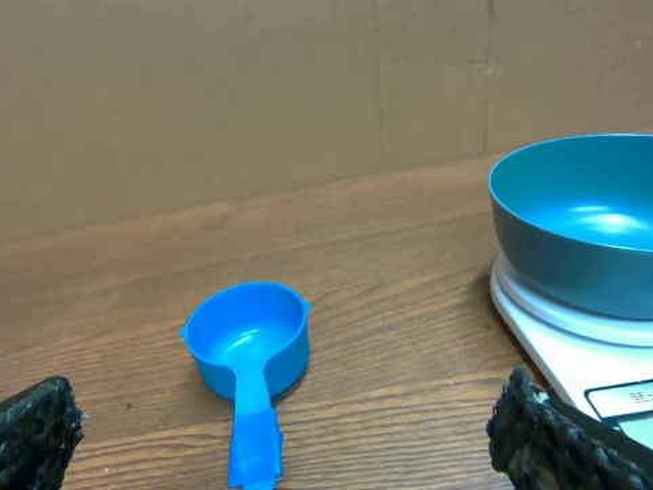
Query: Is the bright blue bowl located at (x=611, y=199) left or right of the gripper, and by how much (cm)? Reply in plain English.
Result: About 25.3 cm right, I think.
Query: Is the white scale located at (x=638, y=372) left or right of the gripper, and by how much (cm)? Reply in plain English.
Result: About 20.0 cm right, I think.
Query: Is the small blue scoop located at (x=245, y=331) left or right of the gripper, and by how much (cm)? Reply in plain English.
Result: About 3.9 cm left, I think.
Query: how much further forward from the jaw tips to the small blue scoop located at (x=245, y=331)
I need it in cm. Reply in plain English.
Result: Something like 21.9 cm.
Query: Report the distance the bright blue bowl located at (x=611, y=199) lies ahead of the fingertips along the gripper's heading. I need it in cm. Reply in plain English.
Result: Around 26.1 cm to go.
Query: Please estimate how far the white scale lies ahead of the gripper tips along its pointing axis. I need it in cm. Reply in plain English.
Result: It's 12.6 cm.
